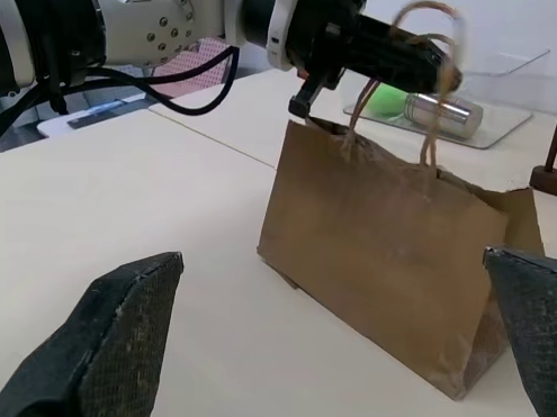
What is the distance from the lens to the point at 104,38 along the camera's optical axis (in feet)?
0.841

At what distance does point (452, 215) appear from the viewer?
0.771 feet

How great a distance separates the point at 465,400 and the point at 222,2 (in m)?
0.289

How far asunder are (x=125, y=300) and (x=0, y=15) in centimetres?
21.9

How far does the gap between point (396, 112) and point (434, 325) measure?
38.8 centimetres

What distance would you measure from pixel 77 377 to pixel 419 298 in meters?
0.231

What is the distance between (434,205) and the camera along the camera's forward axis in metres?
0.242

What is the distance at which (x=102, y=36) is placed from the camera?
0.838 ft

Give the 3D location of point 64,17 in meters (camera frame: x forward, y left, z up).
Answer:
(0.240, 0.114, 0.102)

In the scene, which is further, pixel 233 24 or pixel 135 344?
pixel 233 24

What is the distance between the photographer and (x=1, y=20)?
0.733ft

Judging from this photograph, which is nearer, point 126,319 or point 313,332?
point 126,319

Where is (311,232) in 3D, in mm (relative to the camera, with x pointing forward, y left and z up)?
(319, -24, -17)

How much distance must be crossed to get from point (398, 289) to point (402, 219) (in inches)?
1.73

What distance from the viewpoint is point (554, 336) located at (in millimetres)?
74

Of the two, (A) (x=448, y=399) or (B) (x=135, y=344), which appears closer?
(B) (x=135, y=344)

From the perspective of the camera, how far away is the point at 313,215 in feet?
1.030

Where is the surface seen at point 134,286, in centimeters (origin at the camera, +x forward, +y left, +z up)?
(7.5, 2.4, -1.3)

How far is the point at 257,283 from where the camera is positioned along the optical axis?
1.147 ft

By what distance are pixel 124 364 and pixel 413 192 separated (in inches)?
8.30

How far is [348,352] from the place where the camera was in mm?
291
